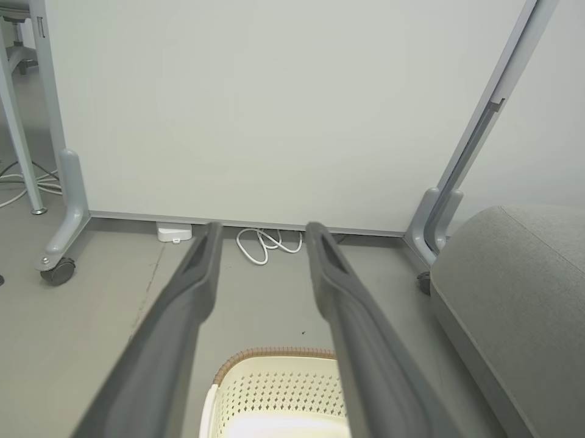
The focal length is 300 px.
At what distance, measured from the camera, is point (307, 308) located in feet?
2.354

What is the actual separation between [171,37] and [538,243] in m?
0.756

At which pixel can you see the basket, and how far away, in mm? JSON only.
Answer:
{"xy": [279, 393], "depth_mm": 483}

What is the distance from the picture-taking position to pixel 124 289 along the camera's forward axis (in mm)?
649

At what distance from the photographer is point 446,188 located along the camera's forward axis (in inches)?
34.66

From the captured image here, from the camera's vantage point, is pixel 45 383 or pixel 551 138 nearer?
pixel 45 383

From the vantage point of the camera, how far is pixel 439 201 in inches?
35.46

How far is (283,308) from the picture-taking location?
0.703 metres

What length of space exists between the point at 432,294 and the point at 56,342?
0.791 meters

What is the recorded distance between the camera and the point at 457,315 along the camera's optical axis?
0.621m

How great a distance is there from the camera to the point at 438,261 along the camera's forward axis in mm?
705

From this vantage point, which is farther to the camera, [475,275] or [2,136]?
[2,136]

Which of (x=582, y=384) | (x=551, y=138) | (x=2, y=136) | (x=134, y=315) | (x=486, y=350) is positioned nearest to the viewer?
(x=582, y=384)

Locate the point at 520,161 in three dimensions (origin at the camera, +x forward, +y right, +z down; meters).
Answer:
(0.858, 0.644, -0.163)

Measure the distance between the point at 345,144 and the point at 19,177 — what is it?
1050 millimetres

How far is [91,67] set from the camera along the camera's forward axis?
551 millimetres

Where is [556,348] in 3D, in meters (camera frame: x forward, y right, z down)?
(0.431, 0.373, 0.183)

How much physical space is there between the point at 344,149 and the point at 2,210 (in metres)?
0.969
